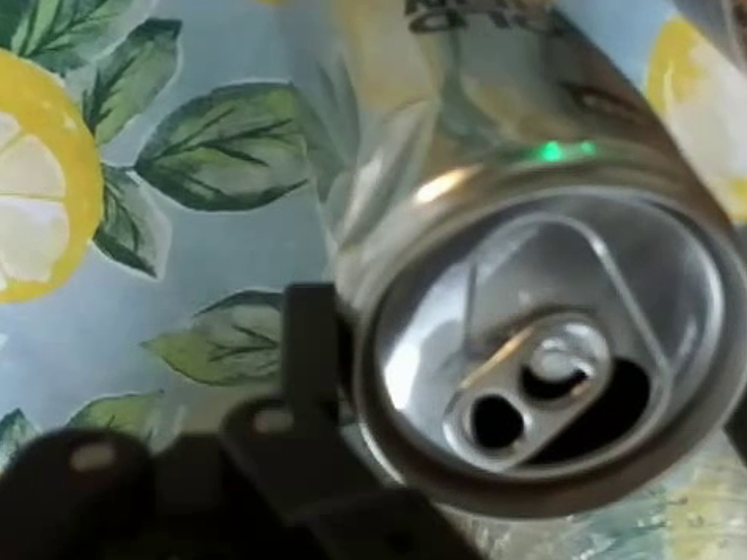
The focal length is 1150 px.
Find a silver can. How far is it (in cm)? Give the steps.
Position in the image: (540, 268)
Edges: (330, 248), (700, 183)
Size in pixels = √((700 - 330)² + (248 - 183)²) = 376 px
Real size ≈ 5.0 cm
Distance from the camera = focal length · real size / size in pixels = 1150 · 5.0 / 376 = 15.3 cm
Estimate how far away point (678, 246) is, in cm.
14.7
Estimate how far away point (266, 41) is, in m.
0.28
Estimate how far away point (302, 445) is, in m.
0.12
